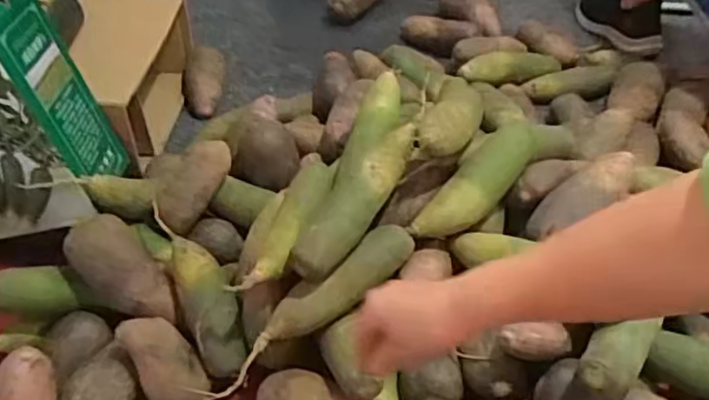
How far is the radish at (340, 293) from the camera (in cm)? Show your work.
Edges: (246, 360), (409, 234)
Physical size ~ 22.2 cm
Size in pixels = sqrt((409 - 246)**2 + (360 - 234)**2) = 206 px
Focal length ~ 640 px
Depth = focal length * physical size / size in pixels = 640 * 22.2 / 206 = 69.0 cm
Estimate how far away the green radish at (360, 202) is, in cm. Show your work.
Edges: (401, 126), (312, 280)
Physical size ~ 19.5 cm
Size in pixels = sqrt((401 - 312)**2 + (280 - 126)**2) = 178 px
Depth = focal length * physical size / size in pixels = 640 * 19.5 / 178 = 70.1 cm
